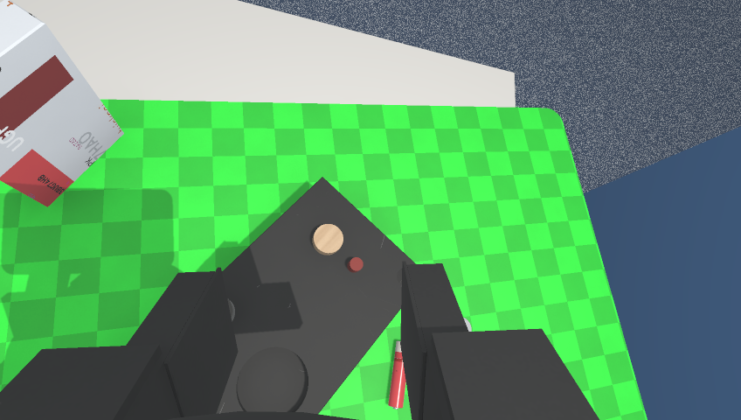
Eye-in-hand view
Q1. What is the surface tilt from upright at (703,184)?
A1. ~0 degrees

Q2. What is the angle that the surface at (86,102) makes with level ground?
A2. ~90 degrees

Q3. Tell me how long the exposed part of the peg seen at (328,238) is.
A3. ~0.8 centimetres

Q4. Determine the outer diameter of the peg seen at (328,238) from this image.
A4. ~2.0 centimetres

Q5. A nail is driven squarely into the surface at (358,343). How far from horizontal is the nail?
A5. ~90 degrees

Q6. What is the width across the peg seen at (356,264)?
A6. ~0.9 centimetres

